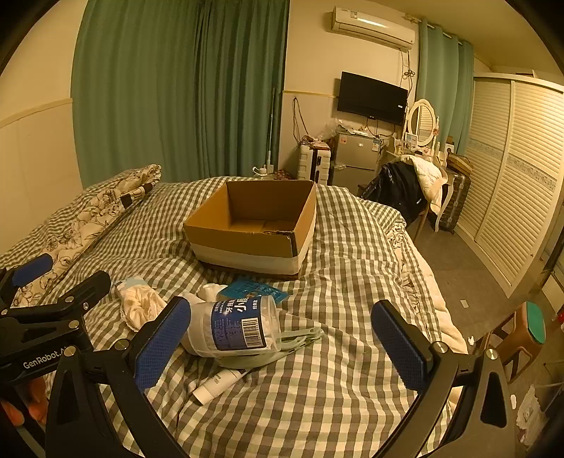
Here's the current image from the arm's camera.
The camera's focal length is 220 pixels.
Checking: how far is the point at column 300, row 119 from my camera right now in feet? No need to be exact. Use a full sentence.
The camera is separated from the point at column 300, row 119 by 7 feet.
Which of the point at column 146, row 130 and the point at column 234, row 161 is the camera farther from? Use a full sentence.
Given the point at column 146, row 130 and the point at column 234, row 161, the farther one from the lens is the point at column 234, row 161.
I want to know how far the point at column 273, row 129 is from the camera. Give it in feet. No need to be exact. Use a full sentence.
By my estimate, the point at column 273, row 129 is 7 feet from the camera.
In this photo, does the point at column 459, row 156 lie less than 3 feet from the point the shot was taken from? True or false?
false
distance from camera to the point at column 466, row 227 in feet? No need to be exact. Use a full sentence.
The point at column 466, row 227 has a depth from the camera of 6 feet.
What is the distance between the camera and the point at column 140, row 156 in feet? No need to be exact. Use a full sentence.
The point at column 140, row 156 has a depth from the camera of 4 feet.
